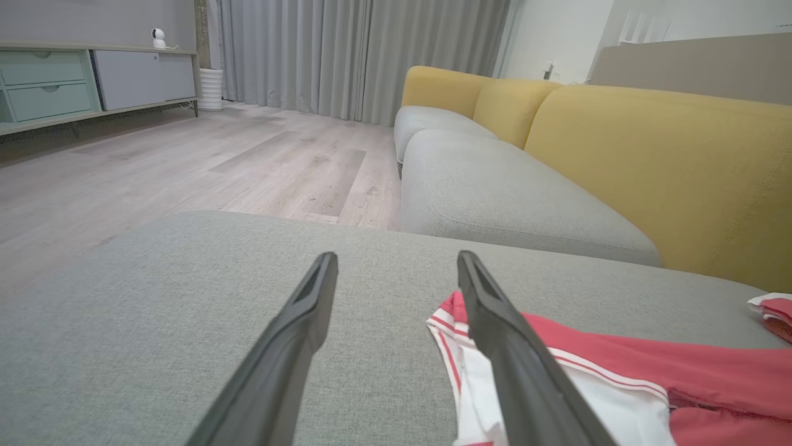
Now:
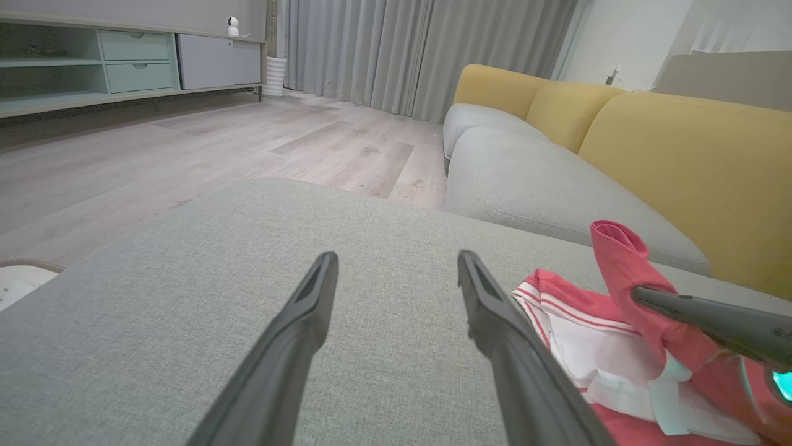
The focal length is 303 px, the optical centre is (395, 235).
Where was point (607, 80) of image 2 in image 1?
[545, 75]
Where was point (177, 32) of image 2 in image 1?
[91, 48]
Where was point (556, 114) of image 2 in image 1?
[501, 111]
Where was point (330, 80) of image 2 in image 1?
[273, 89]
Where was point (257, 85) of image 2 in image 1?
[192, 99]
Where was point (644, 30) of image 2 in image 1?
[574, 25]
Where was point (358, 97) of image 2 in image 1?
[304, 105]
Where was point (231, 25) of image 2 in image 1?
[156, 37]
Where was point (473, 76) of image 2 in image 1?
[418, 78]
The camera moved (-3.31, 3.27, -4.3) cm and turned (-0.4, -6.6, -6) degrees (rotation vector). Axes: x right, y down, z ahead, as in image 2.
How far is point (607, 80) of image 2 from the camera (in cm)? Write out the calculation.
Same point in image 1: (545, 75)
Lens distortion: small
With the camera's turn undone = (545, 75) rotated by (0.4, 6.6, 6) degrees = (610, 80)
Parallax in x = 610 - 607 = 3 px, too small to triangulate
Depth ≈ 197.0 cm
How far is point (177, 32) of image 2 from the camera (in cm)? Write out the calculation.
Same point in image 1: (91, 48)
Lens distortion: too large to triangulate
Depth ≈ 166.0 cm
